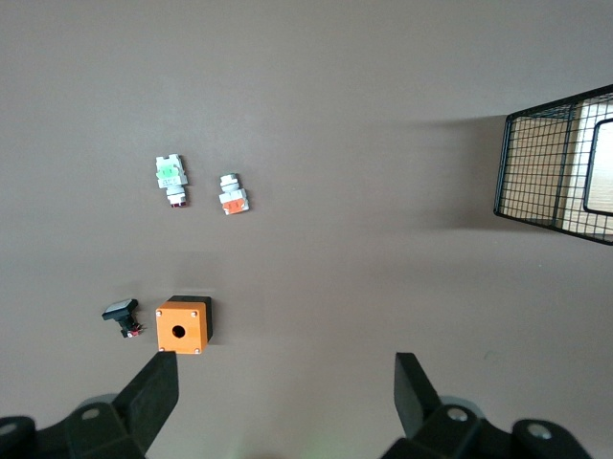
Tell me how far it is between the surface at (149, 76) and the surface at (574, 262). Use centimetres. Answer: 75.5 cm
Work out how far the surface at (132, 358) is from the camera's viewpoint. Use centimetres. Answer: 67.8 cm
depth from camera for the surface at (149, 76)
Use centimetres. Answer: 58.9 cm
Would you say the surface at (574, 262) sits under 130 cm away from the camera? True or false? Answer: true
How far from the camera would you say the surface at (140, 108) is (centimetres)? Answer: 59.9 cm
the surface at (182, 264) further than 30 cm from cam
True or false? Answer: true
